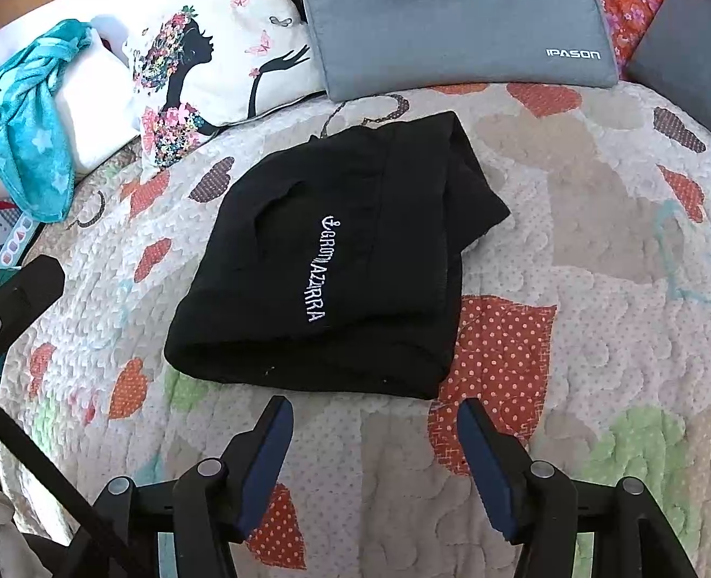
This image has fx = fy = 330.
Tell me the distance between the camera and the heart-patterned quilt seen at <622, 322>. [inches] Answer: 5.4
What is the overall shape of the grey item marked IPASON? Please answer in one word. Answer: Rectangular
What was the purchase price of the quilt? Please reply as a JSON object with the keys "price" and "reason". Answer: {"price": null, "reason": "The price cannot be determined from the photo."}
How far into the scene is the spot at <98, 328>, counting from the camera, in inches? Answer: 11.8
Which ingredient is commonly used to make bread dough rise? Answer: Yeast
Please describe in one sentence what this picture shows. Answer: A folded black garment with white lettering lies on a patterned quilt in front of a two-fingered gripper, with cushions and a grey case marked IPASON behind it.
